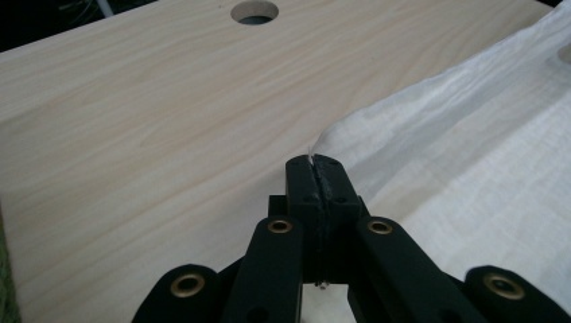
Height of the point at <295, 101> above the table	0 millimetres
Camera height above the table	165 millimetres
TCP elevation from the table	66 millimetres
